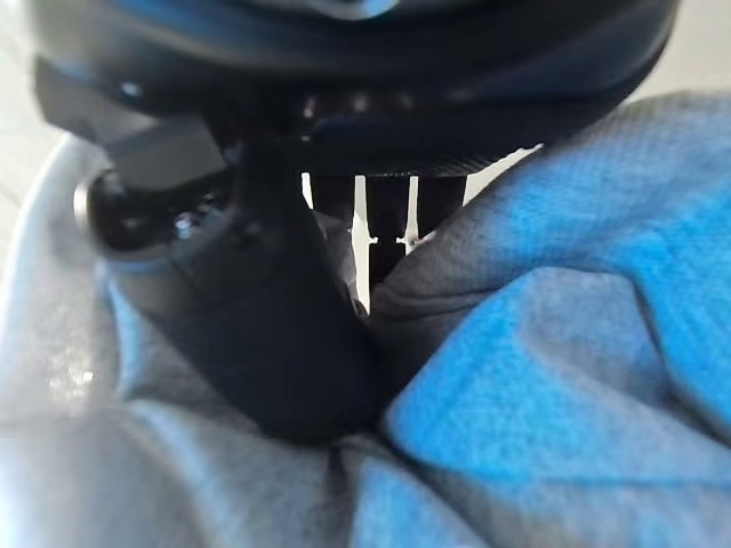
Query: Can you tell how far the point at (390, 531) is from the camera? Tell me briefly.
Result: That's 6 centimeters.
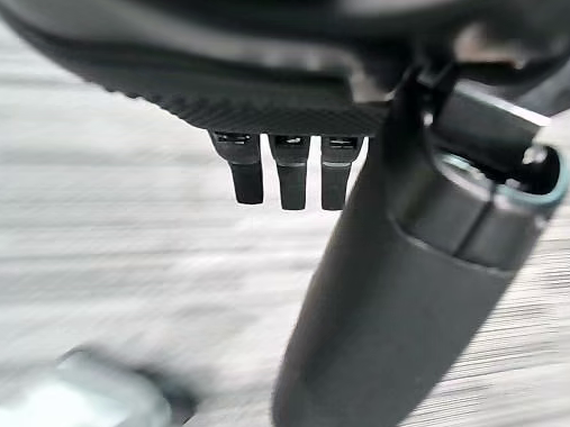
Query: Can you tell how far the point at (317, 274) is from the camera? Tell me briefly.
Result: That's 8 centimeters.
